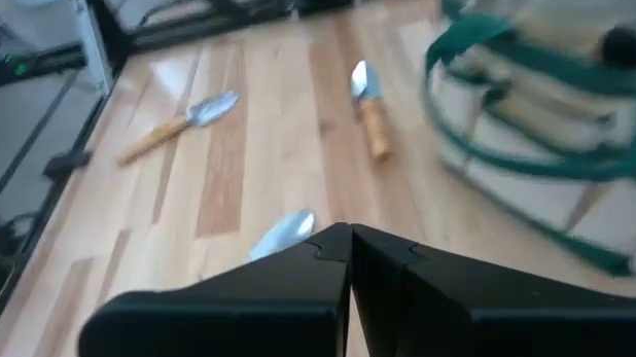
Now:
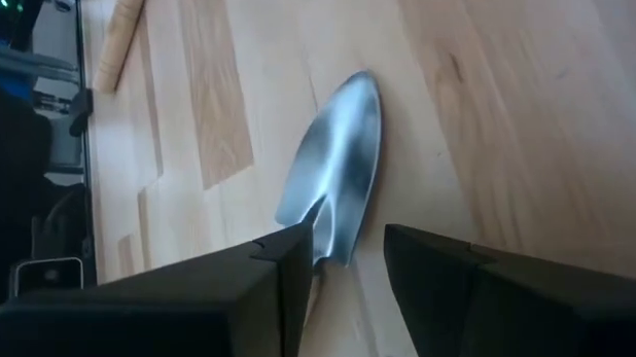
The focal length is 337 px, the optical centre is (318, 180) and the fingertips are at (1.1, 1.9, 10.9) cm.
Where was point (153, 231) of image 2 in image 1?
[127, 264]
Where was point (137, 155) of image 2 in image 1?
[131, 207]
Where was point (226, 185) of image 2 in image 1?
[214, 240]
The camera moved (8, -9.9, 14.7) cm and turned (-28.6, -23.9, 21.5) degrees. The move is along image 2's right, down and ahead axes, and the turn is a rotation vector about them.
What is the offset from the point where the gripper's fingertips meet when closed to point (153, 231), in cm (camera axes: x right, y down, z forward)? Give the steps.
Match in image 1: (127, 264)
Lens distortion: small
Without the rotation = (127, 264) rotated by (28.6, 23.9, -21.5) degrees = (294, 125)
Shift in x = 294 - 153 = 141 px
Pixels from centre = 294 - 318 = -24 px
Depth = (focal length × move right - pixels from centre × move ahead) / shift = (337 × 8 - (-24) × 14.7) / 141 = (2696 - (-352.8)) / 141 = 3048.8 / 141 = 21.6 cm
Right of the camera = (x - centre x) × depth / focal length = (153 - 318) × 21.6 / 337 = -10.6 cm
Down from the camera = (y - centre y) × depth / focal length = (231 - 180) × 21.6 / 337 = 3.3 cm
From the fingertips = (right, down, depth) - fingertips = (-10.6, 3.3, 21.6) - (1.1, 1.9, 10.9) = (-11.7, 1.4, 10.7) cm
Between the fingers? no
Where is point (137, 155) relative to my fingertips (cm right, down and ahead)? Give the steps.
Match in image 1: (131, 207)
Lens distortion: small
Without the rotation = (131, 207) rotated by (28.6, 23.9, -21.5) degrees = (273, 78)
Shift in x = 273 - 137 = 136 px
Pixels from centre = 273 - 318 = -45 px
Depth = (focal length × move right - pixels from centre × move ahead) / shift = (337 × 8 - (-45) × 14.7) / 136 = (2696 - (-661.5)) / 136 = 3357.5 / 136 = 24.7 cm
Right of the camera = (x - centre x) × depth / focal length = (137 - 318) × 24.7 / 337 = -13.3 cm
Down from the camera = (y - centre y) × depth / focal length = (155 - 180) × 24.7 / 337 = -1.8 cm
From the fingertips = (right, down, depth) - fingertips = (-13.3, -1.8, 24.7) - (1.1, 1.9, 10.9) = (-14.4, -3.7, 13.8) cm
Between the fingers? no
